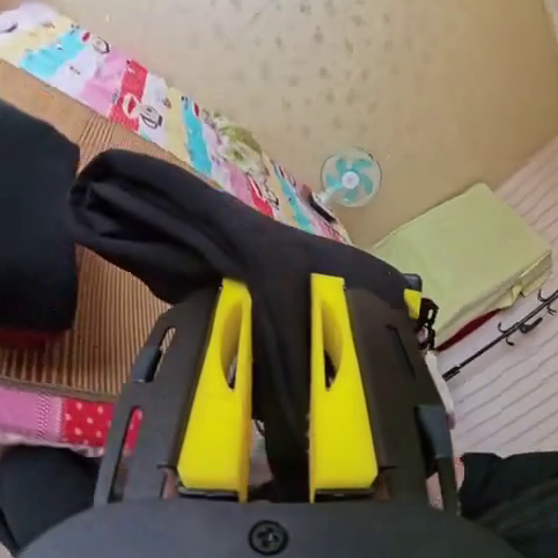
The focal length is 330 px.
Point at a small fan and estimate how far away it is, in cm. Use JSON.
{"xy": [350, 177], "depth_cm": 200.9}
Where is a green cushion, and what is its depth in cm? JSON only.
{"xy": [464, 255], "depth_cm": 244.2}
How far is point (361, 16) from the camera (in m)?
1.506
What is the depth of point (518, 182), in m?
2.647
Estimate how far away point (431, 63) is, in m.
1.798
